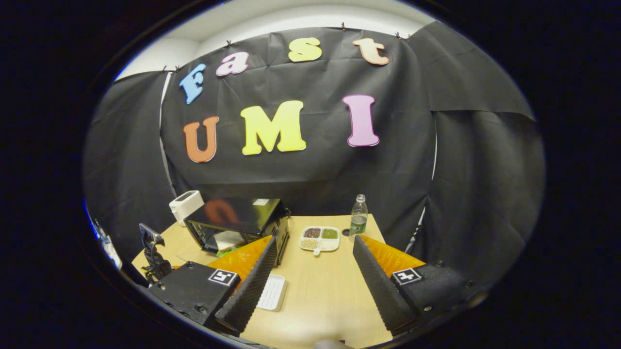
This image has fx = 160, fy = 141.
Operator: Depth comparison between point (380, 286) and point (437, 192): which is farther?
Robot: point (437, 192)
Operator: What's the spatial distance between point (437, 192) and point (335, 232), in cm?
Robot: 63.5
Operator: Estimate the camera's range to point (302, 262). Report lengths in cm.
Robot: 46.7
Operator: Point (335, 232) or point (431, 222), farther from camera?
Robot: point (431, 222)
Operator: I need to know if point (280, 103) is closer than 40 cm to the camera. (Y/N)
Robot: N.
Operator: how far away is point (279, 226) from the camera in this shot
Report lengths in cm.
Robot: 52.7
